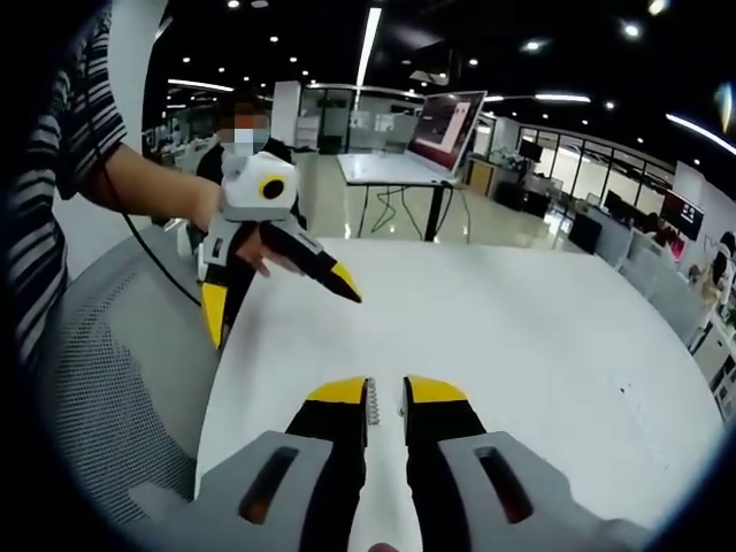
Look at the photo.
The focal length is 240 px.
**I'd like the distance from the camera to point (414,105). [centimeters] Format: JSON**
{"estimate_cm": 437.0}

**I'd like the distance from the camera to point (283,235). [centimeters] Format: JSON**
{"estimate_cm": 24.1}

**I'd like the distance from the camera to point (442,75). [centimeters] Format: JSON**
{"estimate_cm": 368.6}

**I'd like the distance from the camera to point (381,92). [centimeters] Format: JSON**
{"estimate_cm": 426.4}

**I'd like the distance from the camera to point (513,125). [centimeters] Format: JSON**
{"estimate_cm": 446.1}

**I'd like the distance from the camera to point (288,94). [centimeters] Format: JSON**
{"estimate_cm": 407.7}

